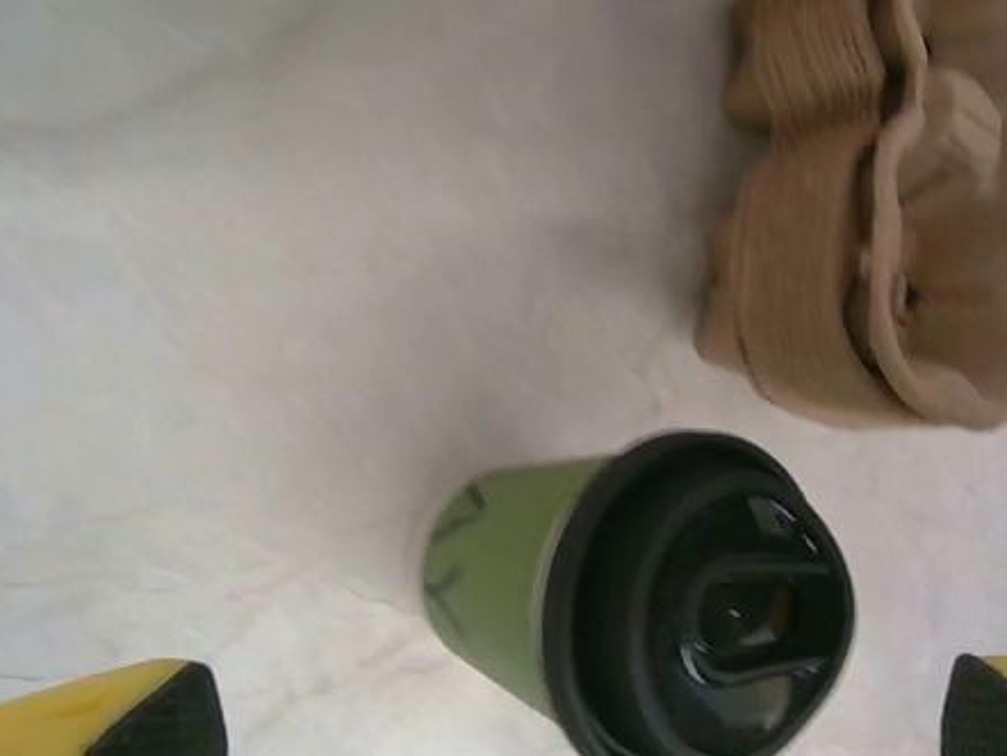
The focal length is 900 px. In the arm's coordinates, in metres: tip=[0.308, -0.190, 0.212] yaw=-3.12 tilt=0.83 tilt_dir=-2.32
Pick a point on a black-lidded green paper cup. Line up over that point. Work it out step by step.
Black-lidded green paper cup: at (657, 590)
Where the gripper would land: (157, 556)
Gap right in the image: about 0.078 m
Gap up in the image: about -0.004 m
Image right, in the arm's axes = (cos(yaw), sin(yaw)) = (cos(-3.12), sin(-3.12)) = (-1.000, -0.022)
Image up, in the arm's axes = (-sin(yaw), cos(yaw)) = (0.022, -1.000)
Move = gap right * image right + gap up * image up = 0.078 * (-1.000, -0.022) + (-0.004) * (0.022, -1.000) = (-0.078, 0.002) m
Goal = tip + move = (0.308, -0.190) + (-0.078, 0.002) = (0.230, -0.188) m
Length of the move = sqrt((-0.078)^2 + 0.002^2) = 0.078 m
Already lined up (within 0.02 m)? 0.078 >= 0.02, so no
